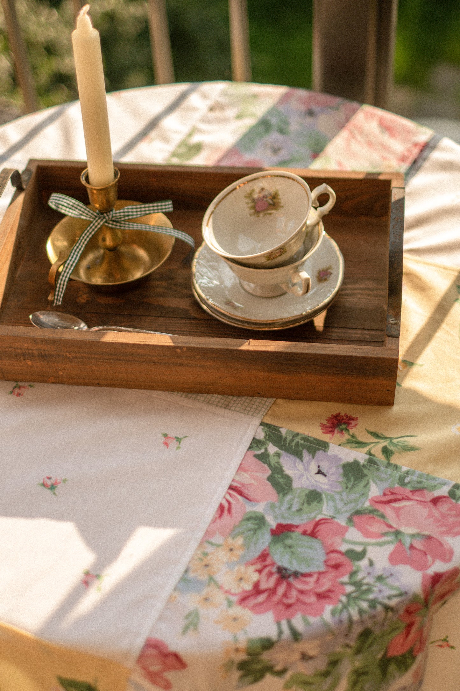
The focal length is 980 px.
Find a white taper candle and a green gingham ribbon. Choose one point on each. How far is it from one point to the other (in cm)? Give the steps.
White taper candle: at (92, 100), depth ~ 86.2 cm
Green gingham ribbon: at (109, 221), depth ~ 93.2 cm
Gap across the image ~ 9.8 cm
Depth gap = 93.2 - 86.2 = 7.0 cm
Straight-line distance = sqrt(gap across the image**2 + depth gap**2) = sqrt(9.8**2 + 7.0**2) = 12.0 cm
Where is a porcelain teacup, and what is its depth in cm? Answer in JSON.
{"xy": [264, 218], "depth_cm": 92.1}
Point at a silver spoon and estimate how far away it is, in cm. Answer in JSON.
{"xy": [79, 323], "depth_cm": 89.0}
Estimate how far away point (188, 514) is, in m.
0.77
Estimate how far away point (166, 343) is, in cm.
82.2
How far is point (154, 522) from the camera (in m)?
0.76
